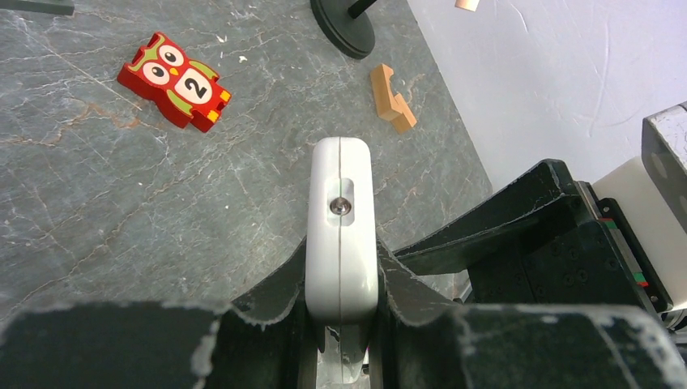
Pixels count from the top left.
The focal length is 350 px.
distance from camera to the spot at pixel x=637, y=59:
22.9 in
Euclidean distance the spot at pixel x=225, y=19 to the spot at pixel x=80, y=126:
7.2 in
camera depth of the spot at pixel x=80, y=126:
8.7 in
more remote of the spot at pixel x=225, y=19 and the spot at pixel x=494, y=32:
the spot at pixel x=494, y=32
